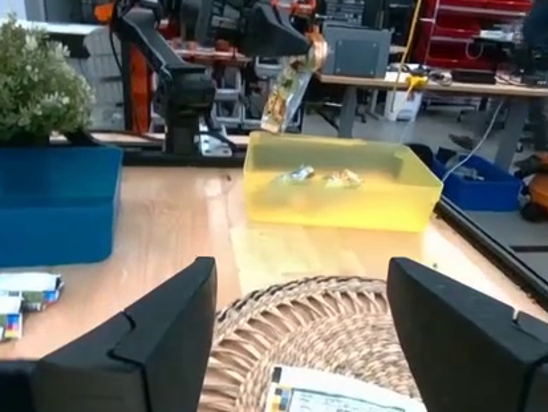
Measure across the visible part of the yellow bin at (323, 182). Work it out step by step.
Physical span ≈ 24.0 cm
Edge pixels: (245, 175), (440, 191)
Apparent span = √((440 − 245)² + (191 − 175)²) = 196 px
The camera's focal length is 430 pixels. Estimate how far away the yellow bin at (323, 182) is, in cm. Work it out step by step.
Depth = focal length × physical span / apparent span = 430 × 24.0 / 196 = 52.7 cm
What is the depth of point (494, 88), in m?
2.45
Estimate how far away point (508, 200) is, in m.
2.67
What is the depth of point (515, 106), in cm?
278.6
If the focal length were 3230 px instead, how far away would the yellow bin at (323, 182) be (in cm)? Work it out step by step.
Depth = focal length × physical span / apparent span = 3230 × 24.0 / 196 = 395.5 cm
